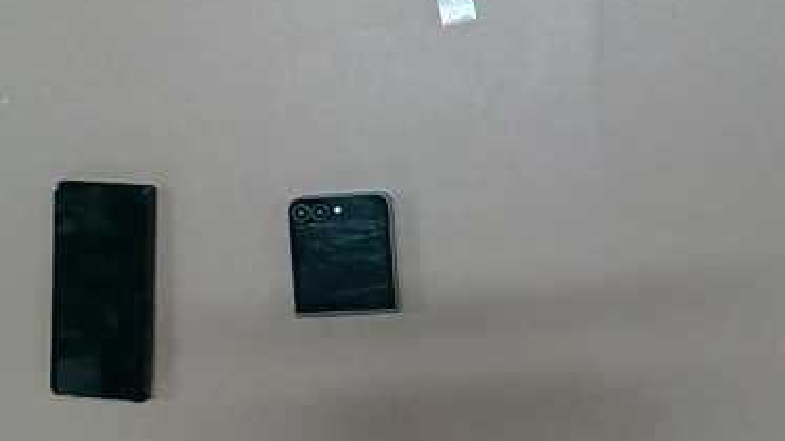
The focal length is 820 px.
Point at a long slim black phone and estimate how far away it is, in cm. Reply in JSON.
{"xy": [101, 219], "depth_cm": 57.6}
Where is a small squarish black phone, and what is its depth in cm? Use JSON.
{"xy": [341, 229], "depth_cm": 56.8}
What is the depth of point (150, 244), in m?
0.578
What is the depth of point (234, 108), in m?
0.567
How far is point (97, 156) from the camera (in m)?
0.578
